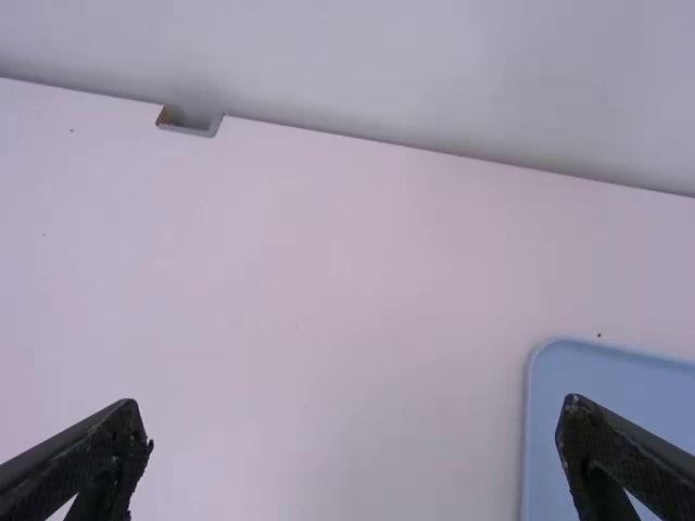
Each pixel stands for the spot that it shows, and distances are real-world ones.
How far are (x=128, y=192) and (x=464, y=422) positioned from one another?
35.5 centimetres

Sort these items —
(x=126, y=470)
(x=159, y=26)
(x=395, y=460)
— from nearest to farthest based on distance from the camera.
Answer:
(x=126, y=470) < (x=395, y=460) < (x=159, y=26)

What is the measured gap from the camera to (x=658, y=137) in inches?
15.26

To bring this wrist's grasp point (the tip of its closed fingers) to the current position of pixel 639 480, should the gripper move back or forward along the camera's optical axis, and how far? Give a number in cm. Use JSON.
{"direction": "back", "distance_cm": 2.6}

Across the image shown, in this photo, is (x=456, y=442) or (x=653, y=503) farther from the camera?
(x=456, y=442)

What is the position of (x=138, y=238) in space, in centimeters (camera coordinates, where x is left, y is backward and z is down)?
(18.6, -37.6, -2.4)

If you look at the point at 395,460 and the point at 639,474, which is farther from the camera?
the point at 395,460

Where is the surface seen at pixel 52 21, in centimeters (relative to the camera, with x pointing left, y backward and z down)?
(28.2, -40.2, -23.3)

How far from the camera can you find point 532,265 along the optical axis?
378 mm

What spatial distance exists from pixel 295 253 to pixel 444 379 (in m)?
0.162

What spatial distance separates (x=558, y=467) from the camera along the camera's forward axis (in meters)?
0.305

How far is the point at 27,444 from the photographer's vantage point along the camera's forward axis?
11.90 inches

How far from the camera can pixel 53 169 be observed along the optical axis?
1.325 ft

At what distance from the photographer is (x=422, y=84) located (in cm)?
38.7

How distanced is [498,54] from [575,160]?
0.152 meters

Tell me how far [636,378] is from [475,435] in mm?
142

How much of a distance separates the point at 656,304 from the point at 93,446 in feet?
1.396

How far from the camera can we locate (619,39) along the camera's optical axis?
12.51 inches

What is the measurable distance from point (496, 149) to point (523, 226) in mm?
95

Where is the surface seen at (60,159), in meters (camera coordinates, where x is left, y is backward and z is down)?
(0.281, -0.410, -0.104)

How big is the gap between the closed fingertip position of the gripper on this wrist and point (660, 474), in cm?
5.6

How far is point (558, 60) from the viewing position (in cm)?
34.1

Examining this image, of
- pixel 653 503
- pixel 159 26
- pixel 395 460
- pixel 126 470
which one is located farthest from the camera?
pixel 159 26

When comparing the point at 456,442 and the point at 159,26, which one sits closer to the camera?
the point at 456,442

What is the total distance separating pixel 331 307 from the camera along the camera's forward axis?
354 millimetres

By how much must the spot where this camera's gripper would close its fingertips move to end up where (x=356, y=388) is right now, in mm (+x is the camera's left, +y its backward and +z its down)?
(-5, -232, 59)

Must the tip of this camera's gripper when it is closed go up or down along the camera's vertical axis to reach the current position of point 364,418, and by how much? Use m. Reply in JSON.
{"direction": "down", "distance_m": 0.079}
